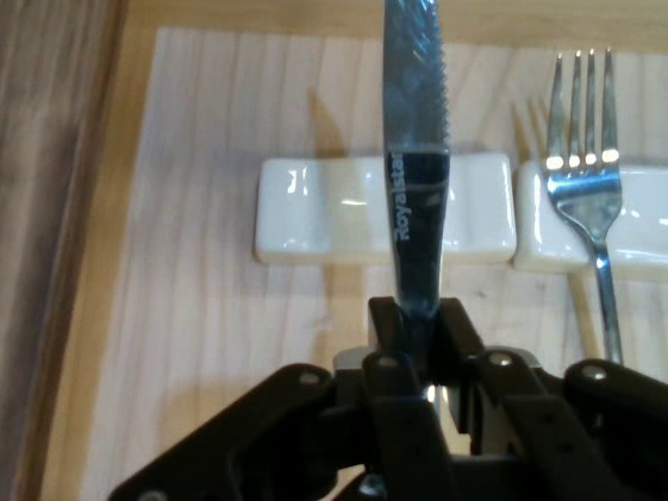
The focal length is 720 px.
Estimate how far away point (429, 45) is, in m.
0.153
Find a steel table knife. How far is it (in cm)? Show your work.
Location: (414, 120)
Edges: (385, 144), (447, 141)
Span in pixels = sqrt((447 - 385)^2 + (144 - 141)^2) = 62 px
Actual span ≈ 1.3 cm
Distance = focal length * actual span / span in pixels = 720 * 1.3 / 62 = 15.1 cm
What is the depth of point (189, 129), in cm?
33.5
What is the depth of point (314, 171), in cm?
30.4
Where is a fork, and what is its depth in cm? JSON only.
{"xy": [581, 180], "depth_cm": 28.6}
